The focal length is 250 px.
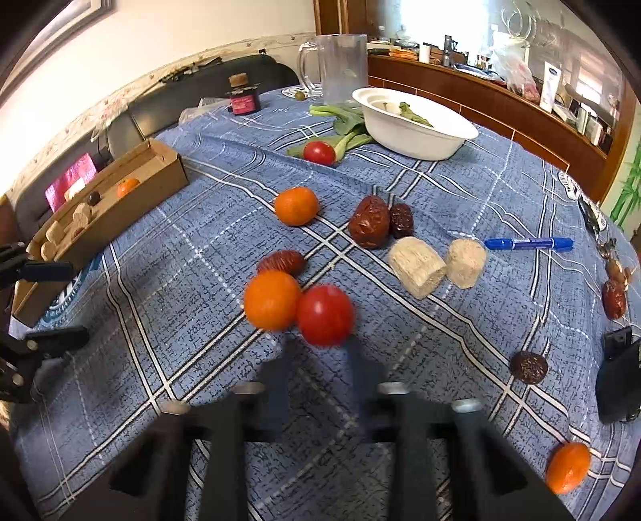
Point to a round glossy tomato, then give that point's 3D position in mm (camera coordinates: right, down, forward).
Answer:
[325, 315], at (4, 18, 112)

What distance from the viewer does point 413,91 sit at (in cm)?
68.0

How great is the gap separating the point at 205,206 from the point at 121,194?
0.464 feet

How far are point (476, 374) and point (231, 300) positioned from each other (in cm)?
15.7

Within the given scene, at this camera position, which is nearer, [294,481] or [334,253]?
[294,481]

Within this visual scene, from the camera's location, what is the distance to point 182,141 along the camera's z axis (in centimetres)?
33.4

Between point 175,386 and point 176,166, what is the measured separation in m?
0.23

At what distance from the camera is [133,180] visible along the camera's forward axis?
0.752 feet

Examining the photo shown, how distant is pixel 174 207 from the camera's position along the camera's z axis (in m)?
0.22

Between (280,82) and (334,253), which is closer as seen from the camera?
(334,253)

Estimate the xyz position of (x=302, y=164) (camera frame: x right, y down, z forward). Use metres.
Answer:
(-0.014, -0.110, 0.223)

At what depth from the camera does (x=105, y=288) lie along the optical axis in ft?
0.54

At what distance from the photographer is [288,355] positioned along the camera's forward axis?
12.8cm

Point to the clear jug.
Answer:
(345, 64)

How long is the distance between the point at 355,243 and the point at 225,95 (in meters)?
1.27

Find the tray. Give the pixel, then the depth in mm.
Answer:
(120, 209), 194 mm

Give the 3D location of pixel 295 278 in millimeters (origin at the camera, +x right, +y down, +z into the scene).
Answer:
(-13, 1, 157)

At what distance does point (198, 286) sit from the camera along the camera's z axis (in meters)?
0.16

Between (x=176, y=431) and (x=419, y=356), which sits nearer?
(x=176, y=431)

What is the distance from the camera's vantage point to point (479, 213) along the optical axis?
181 millimetres

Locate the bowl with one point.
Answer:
(413, 120)
